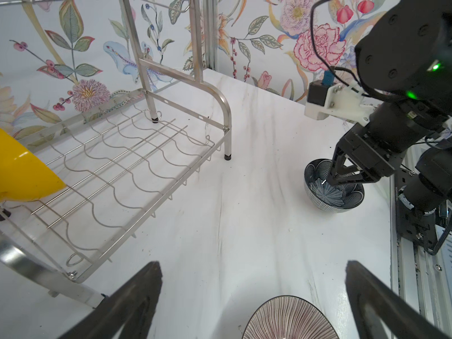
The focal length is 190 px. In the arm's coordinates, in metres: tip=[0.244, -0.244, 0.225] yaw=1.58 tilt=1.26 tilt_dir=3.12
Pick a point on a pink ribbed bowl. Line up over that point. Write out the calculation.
Pink ribbed bowl: pixel (290, 320)
Where the gripper would land: (235, 334)
Offset right in the image ~ 0.067 m
Offset up in the image ~ 0.009 m
Image right, in the arm's axes = (cos(yaw), sin(yaw)) = (cos(1.58), sin(1.58)) = (-0.009, 1.000)
Image up, in the arm's axes = (-sin(yaw), cos(yaw)) = (-1.000, -0.009)
Move = offset right * image right + offset up * image up = 0.067 * (-0.009, 1.000) + 0.009 * (-1.000, -0.009) = (-0.010, 0.067) m
New position = tip + move = (0.244, -0.244) + (-0.010, 0.067) = (0.234, -0.177) m
Length of the move = sqrt((-0.010)**2 + 0.067**2) = 0.068 m
Lined up before the move (within 0.02 m)? 0.068 >= 0.02, so no
